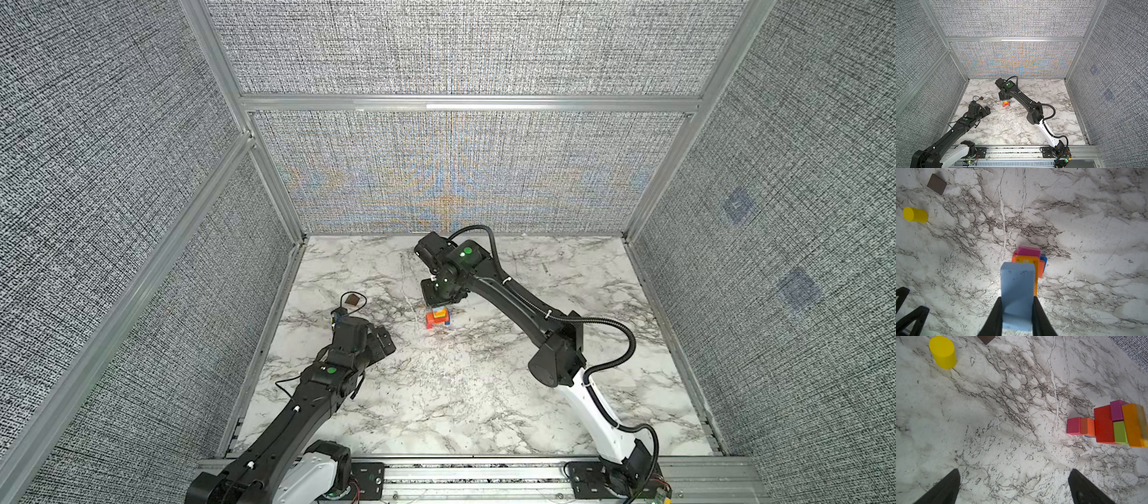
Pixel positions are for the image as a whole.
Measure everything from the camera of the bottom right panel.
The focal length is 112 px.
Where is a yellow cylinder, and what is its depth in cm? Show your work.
Location: (942, 352)
Edge pixels: (933, 357), (954, 347)
Apparent size = √((954 - 933)² + (357 - 347)²) = 23 px
Physical size ≈ 3.0 cm
Depth = focal length × physical size / apparent size = 112 × 3.0 / 23 = 14.6 cm
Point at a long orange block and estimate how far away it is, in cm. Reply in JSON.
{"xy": [1136, 426], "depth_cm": 15.6}
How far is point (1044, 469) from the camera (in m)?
0.20
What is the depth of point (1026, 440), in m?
0.20
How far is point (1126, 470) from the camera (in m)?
0.29
